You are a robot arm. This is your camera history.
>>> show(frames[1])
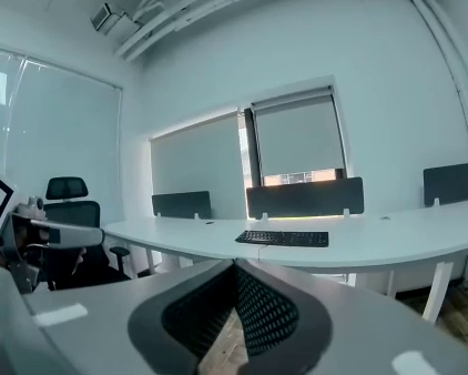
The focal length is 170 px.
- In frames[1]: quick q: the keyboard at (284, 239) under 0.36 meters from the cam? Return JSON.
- {"answer": false}
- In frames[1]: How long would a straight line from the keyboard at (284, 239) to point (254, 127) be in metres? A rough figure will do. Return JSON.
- {"answer_m": 1.1}
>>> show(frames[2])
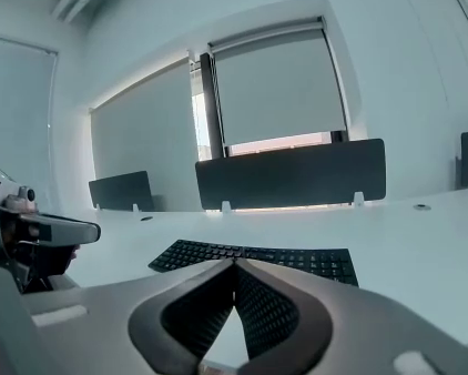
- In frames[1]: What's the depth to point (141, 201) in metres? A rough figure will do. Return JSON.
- {"answer_m": 1.9}
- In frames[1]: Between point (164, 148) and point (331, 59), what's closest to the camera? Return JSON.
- {"answer": "point (331, 59)"}
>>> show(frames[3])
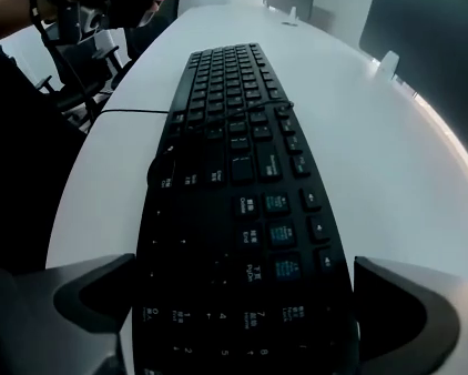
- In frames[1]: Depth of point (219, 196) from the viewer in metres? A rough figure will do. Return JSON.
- {"answer_m": 1.6}
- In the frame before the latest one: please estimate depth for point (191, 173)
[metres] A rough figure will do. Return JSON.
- {"answer_m": 1.0}
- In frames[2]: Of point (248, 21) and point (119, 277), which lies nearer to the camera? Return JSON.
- {"answer": "point (119, 277)"}
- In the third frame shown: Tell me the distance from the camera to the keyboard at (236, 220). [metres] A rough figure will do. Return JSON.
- {"answer_m": 0.1}
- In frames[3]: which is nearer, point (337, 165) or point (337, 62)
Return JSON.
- {"answer": "point (337, 165)"}
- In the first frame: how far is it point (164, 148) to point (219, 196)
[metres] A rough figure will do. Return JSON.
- {"answer_m": 0.9}
